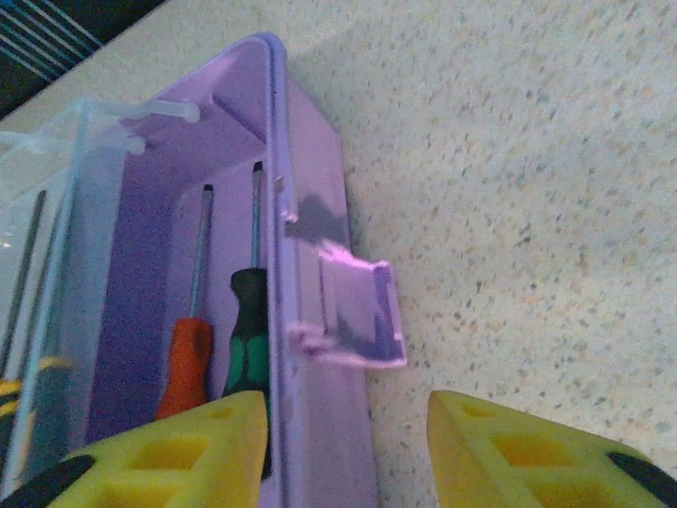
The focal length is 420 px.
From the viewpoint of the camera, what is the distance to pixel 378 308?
0.627 feet

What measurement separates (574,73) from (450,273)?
0.107 m

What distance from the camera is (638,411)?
0.139 m

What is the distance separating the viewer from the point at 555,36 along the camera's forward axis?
0.645ft

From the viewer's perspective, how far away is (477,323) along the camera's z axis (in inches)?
6.85

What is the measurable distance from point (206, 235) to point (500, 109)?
7.41 inches

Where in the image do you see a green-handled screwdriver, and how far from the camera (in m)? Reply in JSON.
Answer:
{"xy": [245, 328], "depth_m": 0.203}

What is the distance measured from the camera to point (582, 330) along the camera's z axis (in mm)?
154

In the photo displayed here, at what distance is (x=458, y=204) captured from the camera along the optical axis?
0.640 ft

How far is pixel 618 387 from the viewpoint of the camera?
14.3 centimetres

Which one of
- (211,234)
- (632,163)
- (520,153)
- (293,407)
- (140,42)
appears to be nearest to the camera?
(293,407)

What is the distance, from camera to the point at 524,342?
6.42 inches

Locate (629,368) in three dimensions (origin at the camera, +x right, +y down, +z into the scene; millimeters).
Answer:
(101, 39, 143)

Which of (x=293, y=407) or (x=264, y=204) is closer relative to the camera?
(x=293, y=407)

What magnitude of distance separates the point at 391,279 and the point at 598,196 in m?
0.093

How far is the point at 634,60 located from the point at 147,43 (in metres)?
0.431

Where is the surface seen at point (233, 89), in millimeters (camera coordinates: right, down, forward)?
(-56, -89, 217)

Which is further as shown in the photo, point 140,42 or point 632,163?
point 140,42
